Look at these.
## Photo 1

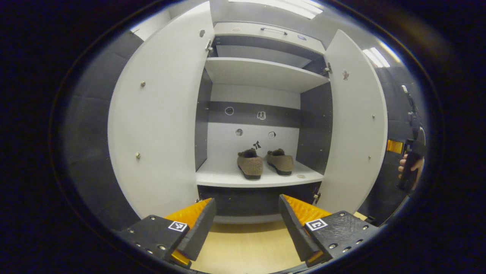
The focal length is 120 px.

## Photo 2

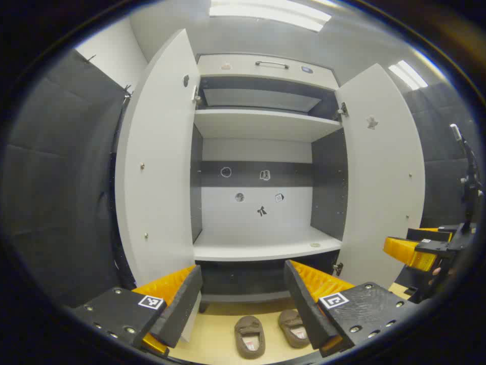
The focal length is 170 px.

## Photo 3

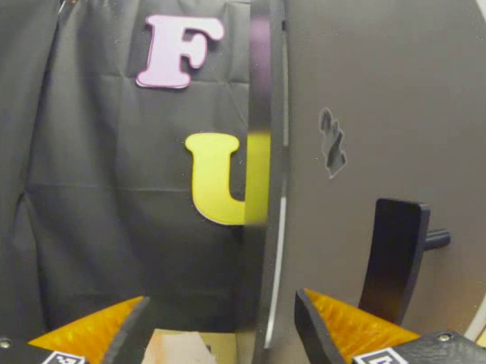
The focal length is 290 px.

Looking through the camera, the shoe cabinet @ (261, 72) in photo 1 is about 44.4 cm away.
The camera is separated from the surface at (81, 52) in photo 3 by 84.0 cm.
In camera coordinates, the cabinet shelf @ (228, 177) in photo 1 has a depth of 44.3 cm.
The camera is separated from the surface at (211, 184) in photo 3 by 93.5 cm.
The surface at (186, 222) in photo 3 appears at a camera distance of 92.5 cm.
